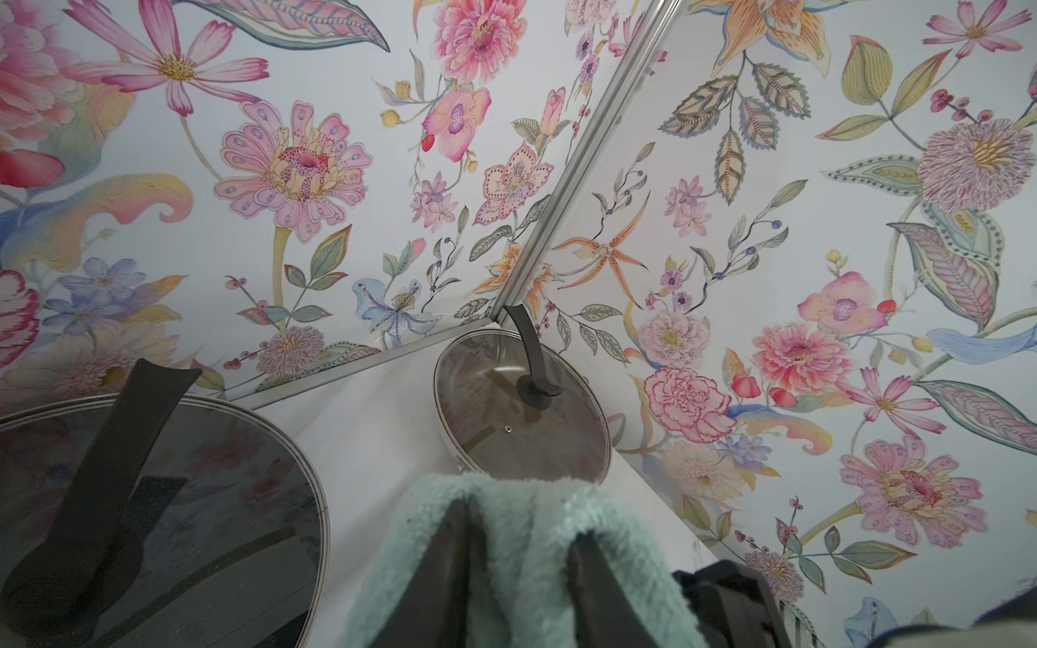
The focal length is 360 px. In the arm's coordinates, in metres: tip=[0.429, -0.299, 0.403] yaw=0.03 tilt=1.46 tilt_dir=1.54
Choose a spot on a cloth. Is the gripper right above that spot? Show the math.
Cloth: pixel (522, 561)
Going straight down, the gripper lands at: (514, 521)
Gap right in the picture ≈ 0.002 m
Gap up in the picture ≈ -0.010 m
Picture right, in the arm's axes = (cos(yaw), sin(yaw)) = (cos(0.03), sin(0.03)) = (1.000, 0.030)
Picture up, in the arm's axes = (-sin(yaw), cos(yaw)) = (-0.030, 1.000)
Move = gap right × picture right + gap up × picture up = 0.002 × (1.000, 0.030) + (-0.010) × (-0.030, 1.000) = (0.002, -0.010) m
New position = tip + move = (0.429, -0.299) + (0.002, -0.010) = (0.431, -0.309) m
Distance to move = √(0.002² + (-0.010)²) = 0.010 m
Lined up (within 0.02 m)? 0.010 < 0.02, so yes
